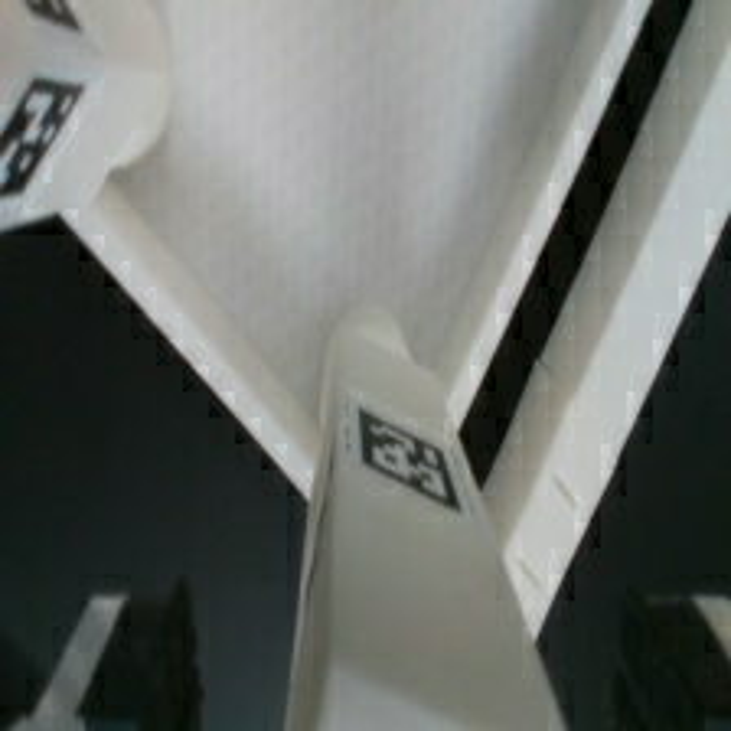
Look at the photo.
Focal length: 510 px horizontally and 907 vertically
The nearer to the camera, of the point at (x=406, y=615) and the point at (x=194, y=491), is the point at (x=406, y=615).
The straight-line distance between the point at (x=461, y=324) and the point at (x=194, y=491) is 10.6 cm.
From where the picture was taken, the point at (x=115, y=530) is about 19.6 cm away.
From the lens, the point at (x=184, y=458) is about 19.4 cm away.
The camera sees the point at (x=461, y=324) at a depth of 18.5 cm.
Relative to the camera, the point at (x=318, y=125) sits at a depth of 17.9 cm.
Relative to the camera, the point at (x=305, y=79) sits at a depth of 17.6 cm.
